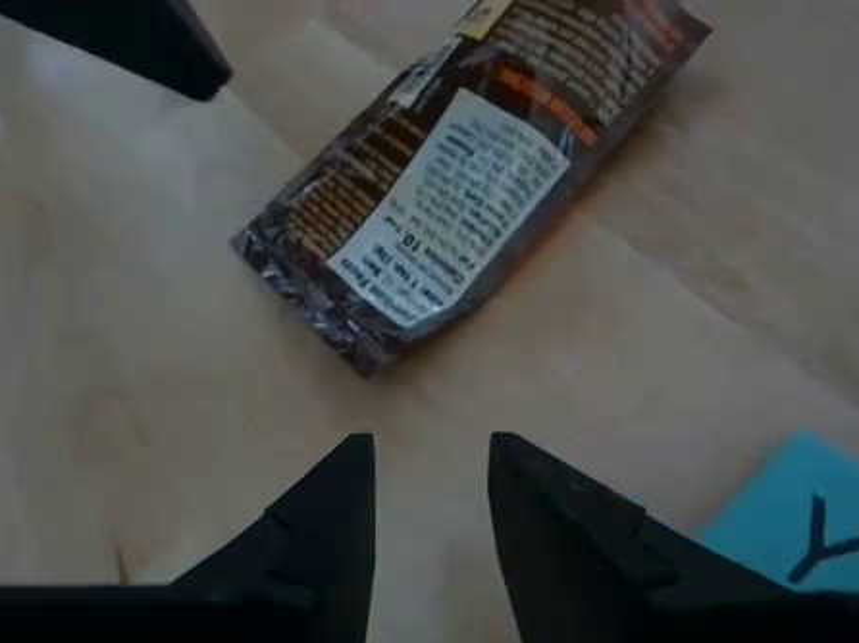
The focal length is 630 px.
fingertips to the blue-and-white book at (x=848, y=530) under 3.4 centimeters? nope
